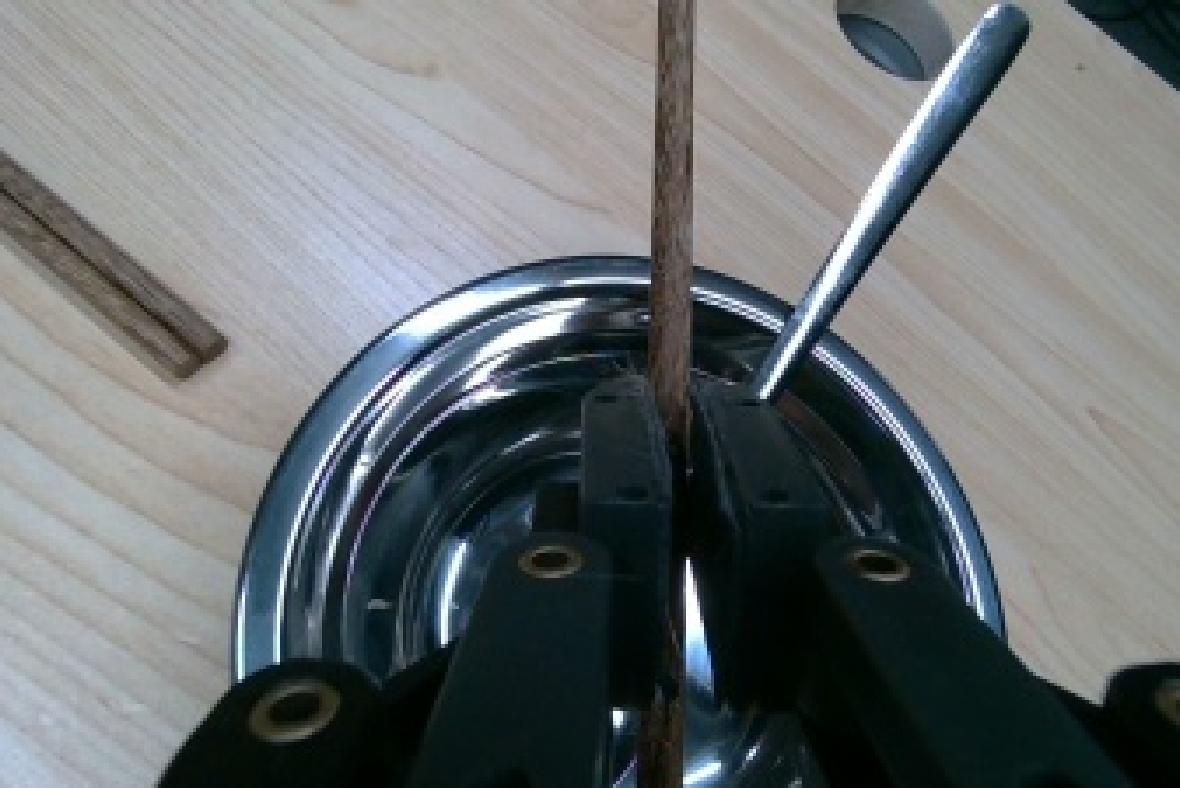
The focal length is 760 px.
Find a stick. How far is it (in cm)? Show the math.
Pixel: (106, 278)
Edge pixels: (14, 235), (50, 192)
Apparent size = sqrt((50 - 14)**2 + (235 - 192)**2) = 56 px
Real size ~ 1.3 cm
Depth = focal length * real size / apparent size = 760 * 1.3 / 56 = 17.6 cm
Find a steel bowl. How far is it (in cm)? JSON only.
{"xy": [432, 439], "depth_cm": 14.5}
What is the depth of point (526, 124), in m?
0.224
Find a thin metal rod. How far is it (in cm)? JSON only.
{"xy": [989, 50], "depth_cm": 14.4}
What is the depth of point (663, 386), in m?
0.107
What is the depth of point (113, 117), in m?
0.192
